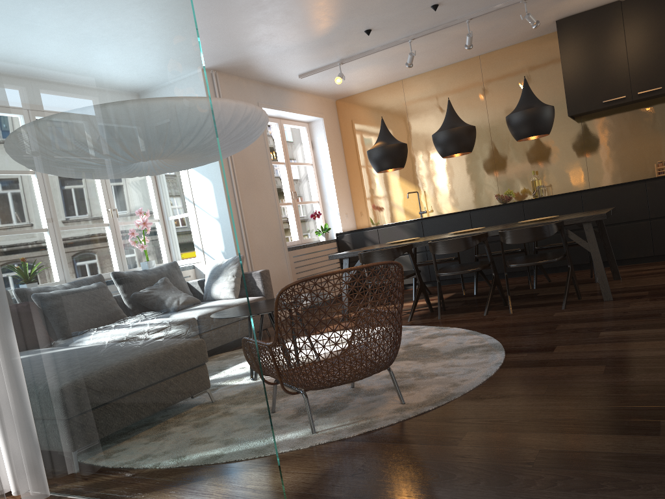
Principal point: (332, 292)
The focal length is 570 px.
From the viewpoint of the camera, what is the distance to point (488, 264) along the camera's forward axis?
489 cm

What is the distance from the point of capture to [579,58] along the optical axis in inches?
249

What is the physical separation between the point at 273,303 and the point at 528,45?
201 inches

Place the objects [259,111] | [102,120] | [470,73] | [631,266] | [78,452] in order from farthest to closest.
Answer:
[470,73] → [631,266] → [259,111] → [78,452] → [102,120]

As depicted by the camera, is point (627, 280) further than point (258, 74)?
No

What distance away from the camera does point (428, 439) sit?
2.30 m

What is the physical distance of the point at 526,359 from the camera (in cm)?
322

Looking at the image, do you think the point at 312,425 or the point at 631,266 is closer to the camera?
the point at 312,425

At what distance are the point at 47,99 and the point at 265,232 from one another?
15.1 ft

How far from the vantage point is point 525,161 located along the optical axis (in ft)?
23.7

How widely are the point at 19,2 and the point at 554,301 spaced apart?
4272 millimetres

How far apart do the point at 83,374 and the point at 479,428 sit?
1.56 metres

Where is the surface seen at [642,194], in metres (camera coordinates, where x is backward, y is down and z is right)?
(-6.05, -1.03, 3.27)

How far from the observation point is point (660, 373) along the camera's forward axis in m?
2.61

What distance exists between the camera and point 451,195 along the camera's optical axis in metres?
7.77

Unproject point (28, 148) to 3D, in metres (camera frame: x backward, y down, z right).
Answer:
(-2.10, -0.53, -1.11)

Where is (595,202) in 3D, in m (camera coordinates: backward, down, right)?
(-6.29, -0.99, 2.88)

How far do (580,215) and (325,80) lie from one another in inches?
151

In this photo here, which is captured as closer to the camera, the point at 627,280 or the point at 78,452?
the point at 78,452

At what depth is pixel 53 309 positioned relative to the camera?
7.20 feet

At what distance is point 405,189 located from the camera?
8079 millimetres

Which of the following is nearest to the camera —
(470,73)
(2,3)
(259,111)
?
(2,3)

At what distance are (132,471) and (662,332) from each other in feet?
9.55
